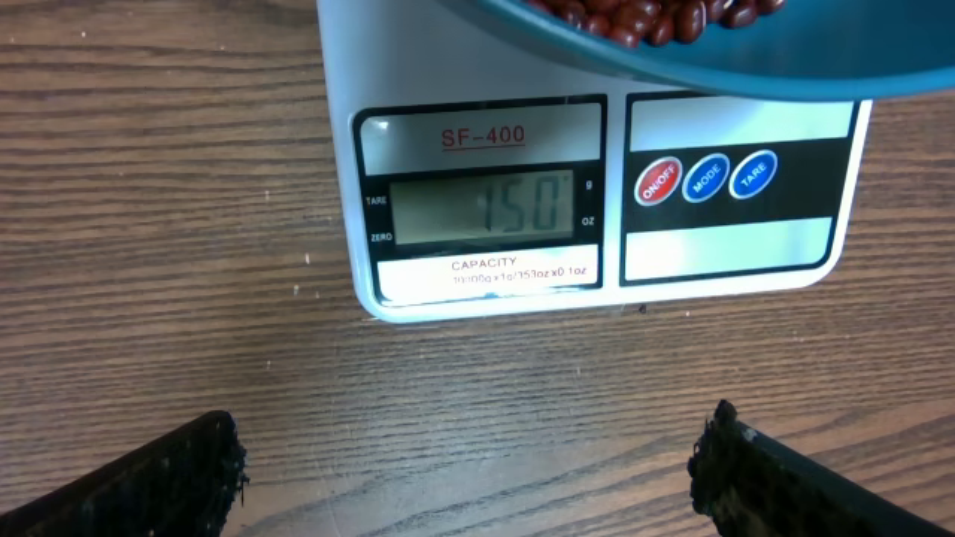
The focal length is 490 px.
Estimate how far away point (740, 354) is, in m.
0.174
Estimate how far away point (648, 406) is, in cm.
17.5
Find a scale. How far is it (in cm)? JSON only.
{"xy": [558, 187], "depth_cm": 13.8}
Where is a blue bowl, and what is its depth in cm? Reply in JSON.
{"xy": [893, 32], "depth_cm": 7.7}
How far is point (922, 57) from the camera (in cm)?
6.1
